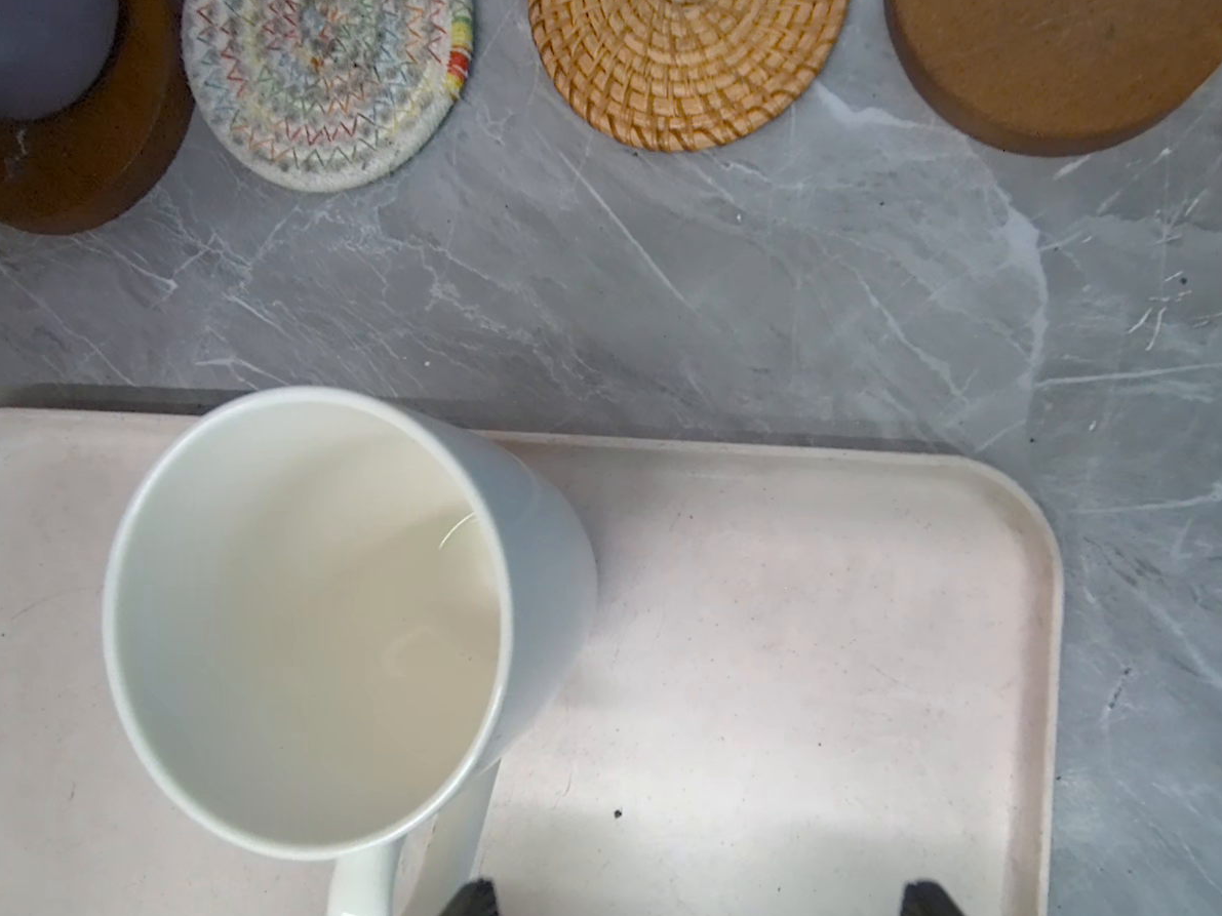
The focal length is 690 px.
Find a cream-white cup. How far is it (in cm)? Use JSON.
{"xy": [293, 648], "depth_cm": 16.8}
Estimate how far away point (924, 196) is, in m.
0.221
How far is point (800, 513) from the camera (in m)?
0.219
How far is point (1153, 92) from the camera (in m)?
0.204
